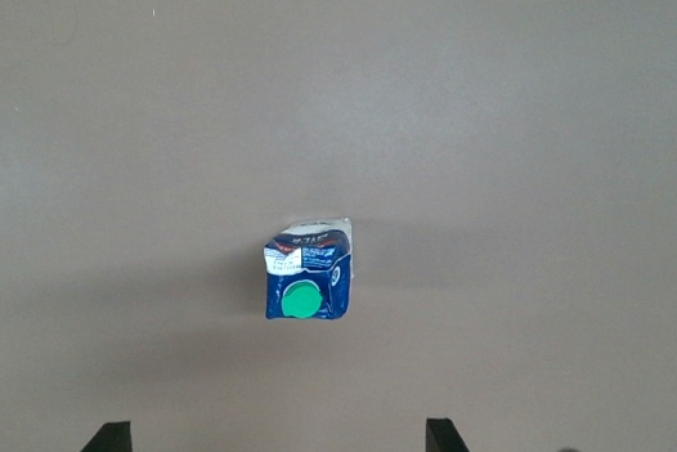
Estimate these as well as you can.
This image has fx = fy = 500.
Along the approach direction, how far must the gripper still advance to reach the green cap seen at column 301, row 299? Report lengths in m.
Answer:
0.261 metres
